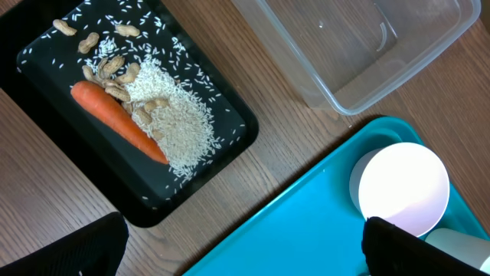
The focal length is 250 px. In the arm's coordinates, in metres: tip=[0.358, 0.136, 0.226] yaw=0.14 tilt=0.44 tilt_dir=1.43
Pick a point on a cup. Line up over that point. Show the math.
Cup: at (399, 182)
Where the gripper would land: (222, 158)
Error right in the picture ~ 0.237 m
Error up in the picture ~ -0.033 m
Picture right, in the arm's axes = (cos(yaw), sin(yaw)) = (cos(0.14), sin(0.14)) = (0.990, 0.140)
Picture up, in the arm's axes = (-sin(yaw), cos(yaw)) = (-0.140, 0.990)
Move = error right * picture right + error up * picture up = 0.237 * (0.990, 0.140) + (-0.033) * (-0.140, 0.990) = (0.239, 0.001) m
Goal = tip + move = (0.358, 0.136) + (0.239, 0.001) = (0.597, 0.137) m
Distance to move = sqrt(0.239**2 + 0.001**2) = 0.239 m
Lined up before moving (within 0.02 m)? 0.239 >= 0.02, so no
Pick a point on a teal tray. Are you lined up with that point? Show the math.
Teal tray: at (298, 240)
Where the gripper would land: (222, 158)
Error right in the picture ~ 0.103 m
Error up in the picture ~ -0.113 m
Picture right, in the arm's axes = (cos(yaw), sin(yaw)) = (cos(0.14), sin(0.14)) = (0.990, 0.140)
Picture up, in the arm's axes = (-sin(yaw), cos(yaw)) = (-0.140, 0.990)
Move = error right * picture right + error up * picture up = 0.103 * (0.990, 0.140) + (-0.113) * (-0.140, 0.990) = (0.118, -0.097) m
Goal = tip + move = (0.358, 0.136) + (0.118, -0.097) = (0.476, 0.039) m
Distance to move = sqrt(0.118**2 + (-0.097)**2) = 0.153 m
Lined up (within 0.02 m)? 0.153 >= 0.02, so no
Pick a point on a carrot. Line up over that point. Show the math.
Carrot: at (96, 100)
Where the gripper would land: (222, 158)
Error right in the picture ~ -0.144 m
Error up in the picture ~ 0.069 m
Picture right, in the arm's axes = (cos(yaw), sin(yaw)) = (cos(0.14), sin(0.14)) = (0.990, 0.140)
Picture up, in the arm's axes = (-sin(yaw), cos(yaw)) = (-0.140, 0.990)
Move = error right * picture right + error up * picture up = -0.144 * (0.990, 0.140) + 0.069 * (-0.140, 0.990) = (-0.152, 0.048) m
Goal = tip + move = (0.358, 0.136) + (-0.152, 0.048) = (0.206, 0.184) m
Distance to move = sqrt((-0.152)**2 + 0.048**2) = 0.159 m
Lined up before moving (within 0.02 m)? 0.159 >= 0.02, so no
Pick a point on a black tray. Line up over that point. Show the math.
Black tray: at (99, 152)
Where the gripper would land: (222, 158)
Error right in the picture ~ -0.151 m
Error up in the picture ~ 0.008 m
Picture right, in the arm's axes = (cos(yaw), sin(yaw)) = (cos(0.14), sin(0.14)) = (0.990, 0.140)
Picture up, in the arm's axes = (-sin(yaw), cos(yaw)) = (-0.140, 0.990)
Move = error right * picture right + error up * picture up = -0.151 * (0.990, 0.140) + 0.008 * (-0.140, 0.990) = (-0.151, -0.013) m
Goal = tip + move = (0.358, 0.136) + (-0.151, -0.013) = (0.207, 0.123) m
Distance to move = sqrt((-0.151)**2 + (-0.013)**2) = 0.152 m
Lined up before moving (within 0.02 m)? 0.152 >= 0.02, so no
